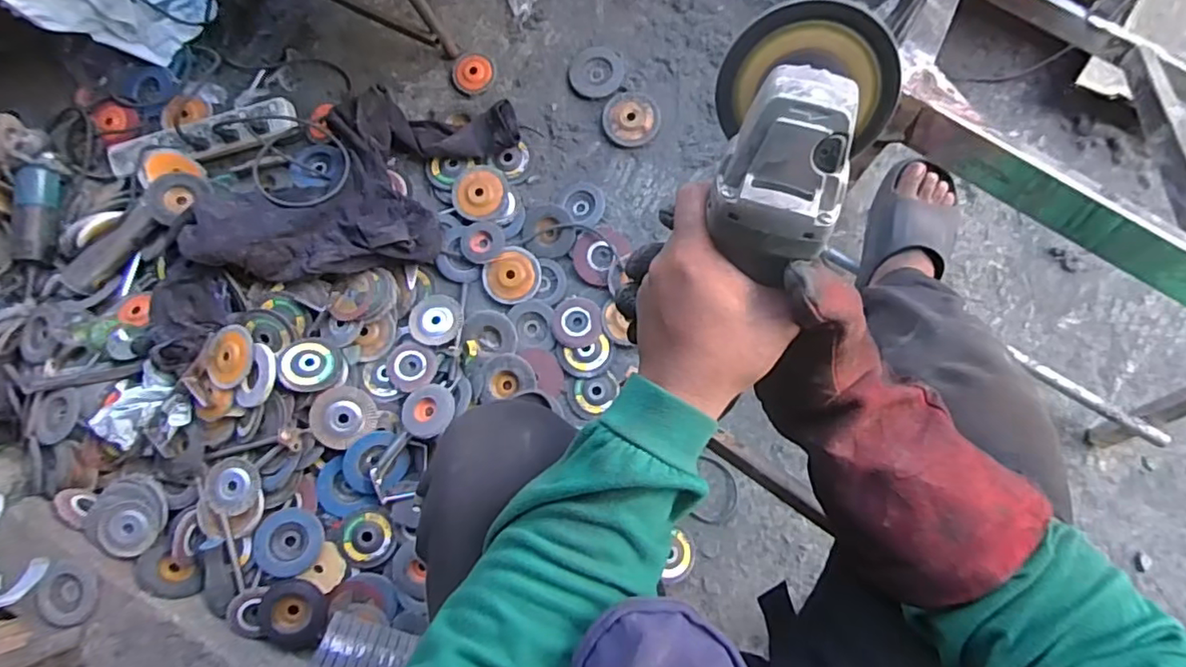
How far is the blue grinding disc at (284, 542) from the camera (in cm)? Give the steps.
Endpoints: (253, 540), (325, 540)
Real span ≈ 10.9 cm
Apparent span = 325 - 253 = 72 px
Focal length ≈ 580 px
Depth = focal length × real span / apparent span = 580 × 10.9 / 72 = 87.8 cm
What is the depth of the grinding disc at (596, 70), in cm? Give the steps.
Endpoints: (567, 73), (626, 73)
Real span ≈ 10.4 cm
Apparent span = 626 - 567 = 59 px
Depth = focal length × real span / apparent span = 580 × 10.4 / 59 = 102.2 cm
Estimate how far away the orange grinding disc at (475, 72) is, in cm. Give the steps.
Endpoints: (450, 74), (494, 74)
Real span ≈ 7.8 cm
Apparent span = 494 - 450 = 44 px
Depth = focal length × real span / apparent span = 580 × 7.8 / 44 = 102.8 cm
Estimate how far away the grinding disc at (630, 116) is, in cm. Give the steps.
Endpoints: (601, 119), (660, 119)
Real span ≈ 10.2 cm
Apparent span = 660 - 601 = 59 px
Depth = focal length × real span / apparent span = 580 × 10.2 / 59 = 100.3 cm
